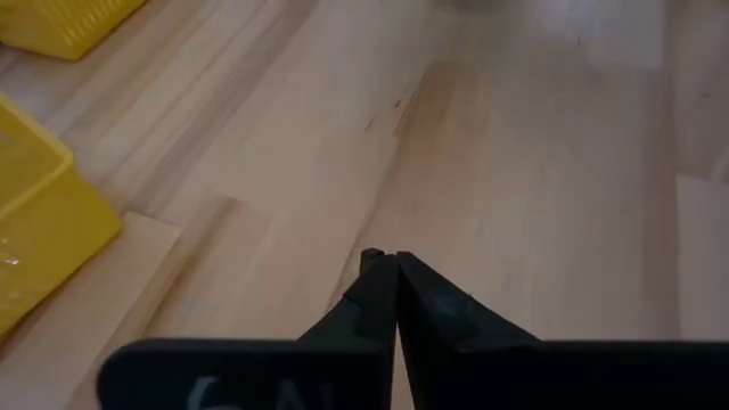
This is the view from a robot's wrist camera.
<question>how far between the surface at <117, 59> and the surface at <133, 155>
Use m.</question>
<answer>0.119</answer>
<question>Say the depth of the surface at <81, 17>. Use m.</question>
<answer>0.296</answer>
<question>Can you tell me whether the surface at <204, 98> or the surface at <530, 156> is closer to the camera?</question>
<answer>surface at <530, 156></answer>
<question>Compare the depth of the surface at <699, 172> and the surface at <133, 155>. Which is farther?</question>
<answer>surface at <133, 155></answer>
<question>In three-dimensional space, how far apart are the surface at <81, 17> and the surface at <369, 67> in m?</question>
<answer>0.244</answer>
